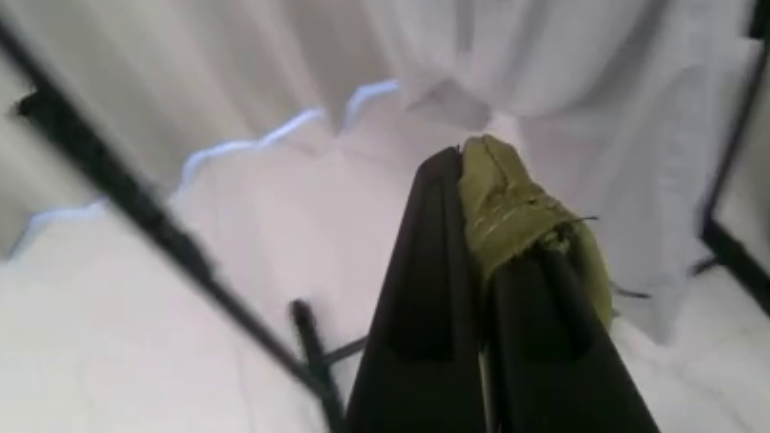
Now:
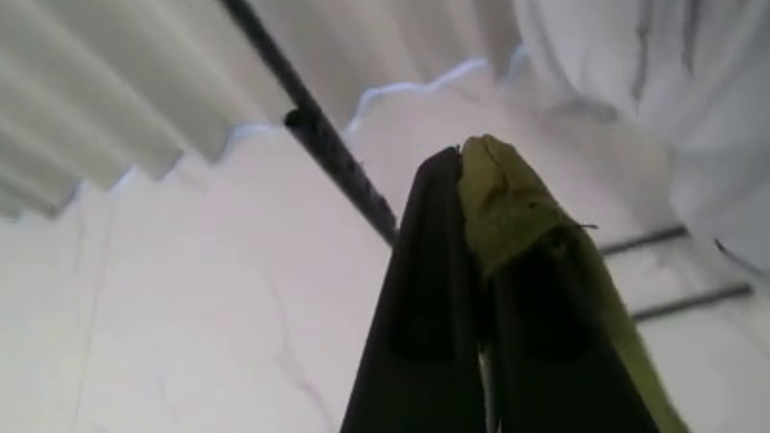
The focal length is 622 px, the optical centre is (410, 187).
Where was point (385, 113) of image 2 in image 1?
[216, 177]
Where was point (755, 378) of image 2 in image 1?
[650, 399]
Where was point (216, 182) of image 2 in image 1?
[8, 281]
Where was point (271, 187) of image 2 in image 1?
[82, 279]
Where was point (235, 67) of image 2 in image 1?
[23, 138]
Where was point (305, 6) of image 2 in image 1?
[103, 56]
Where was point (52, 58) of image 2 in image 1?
out of view
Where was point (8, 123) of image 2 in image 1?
out of view
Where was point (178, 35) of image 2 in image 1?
out of view
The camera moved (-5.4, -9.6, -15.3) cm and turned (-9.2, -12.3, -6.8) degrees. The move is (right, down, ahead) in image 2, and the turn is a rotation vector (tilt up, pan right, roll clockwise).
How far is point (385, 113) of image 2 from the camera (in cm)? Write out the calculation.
Match in image 1: (216, 177)
Lens distortion: small
Corrected for the turn = (216, 177) rotated by (9.2, 12.3, 6.8) degrees = (361, 64)
Parallax in y = 64 - 113 = -49 px
Pixels from centre = 64 - 187 = -123 px
Depth = (focal length × move down - pixels from centre × move ahead) / parallax = (622 × (-9.6) - (-123) × (-15.3)) / (-49) = (-5971.2 - 1881.9) / (-49) = -7853.1 / (-49) = 160.3 cm
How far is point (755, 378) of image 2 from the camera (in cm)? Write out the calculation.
Match in image 1: (650, 399)
Lens distortion: small
Corrected for the turn = (650, 399) rotated by (9.2, 12.3, 6.8) degrees = (780, 345)
Parallax in y = 345 - 378 = -33 px
Pixels from centre = 345 - 187 = 158 px
Depth = (focal length × move down - pixels from centre × move ahead) / parallax = (622 × (-9.6) - 158 × (-15.3)) / (-33) = (-5971.2 - (-2417.4)) / (-33) = -3553.8 / (-33) = 107.7 cm
